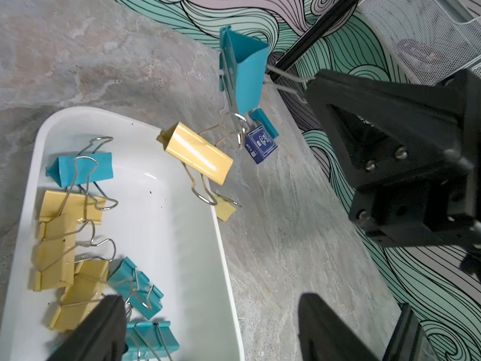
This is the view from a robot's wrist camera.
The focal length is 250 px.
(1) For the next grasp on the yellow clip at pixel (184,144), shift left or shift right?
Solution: left
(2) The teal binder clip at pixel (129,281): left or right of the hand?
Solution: left
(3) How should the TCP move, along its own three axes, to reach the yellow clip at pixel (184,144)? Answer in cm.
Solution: left 1.7 cm, up 2.4 cm and forward 8.8 cm
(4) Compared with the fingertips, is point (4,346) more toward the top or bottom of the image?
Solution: bottom
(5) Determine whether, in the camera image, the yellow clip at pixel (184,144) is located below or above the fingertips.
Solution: above
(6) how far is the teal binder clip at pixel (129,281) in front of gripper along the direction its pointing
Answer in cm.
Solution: 9.2 cm
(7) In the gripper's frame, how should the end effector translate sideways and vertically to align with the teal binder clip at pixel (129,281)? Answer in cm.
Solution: left 7.2 cm and down 9.9 cm
